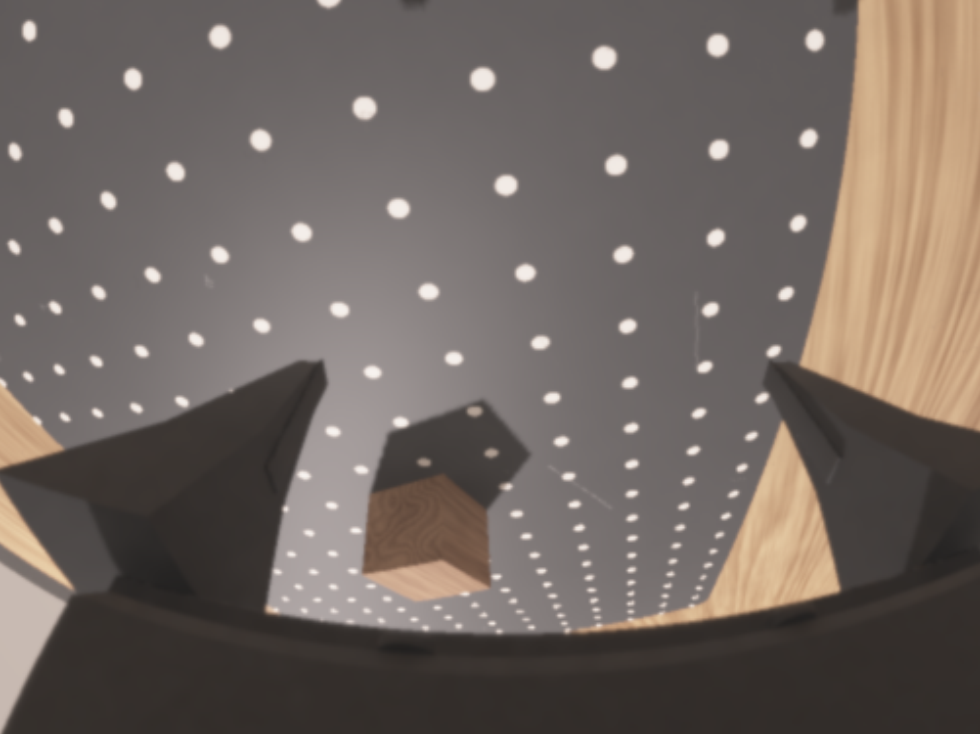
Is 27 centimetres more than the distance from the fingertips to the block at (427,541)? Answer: yes
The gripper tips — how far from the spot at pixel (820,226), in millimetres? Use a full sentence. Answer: The distance from the fingertips to the spot at pixel (820,226) is 94 millimetres.
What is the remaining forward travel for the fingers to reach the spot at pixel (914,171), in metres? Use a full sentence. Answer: The forward offset of the spot at pixel (914,171) from the gripper's fingertips along the gripper's axis is 0.044 metres.
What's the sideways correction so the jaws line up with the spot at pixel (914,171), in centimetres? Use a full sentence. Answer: Laterally, the spot at pixel (914,171) lies away from the gripper tips by 11.0 centimetres right.
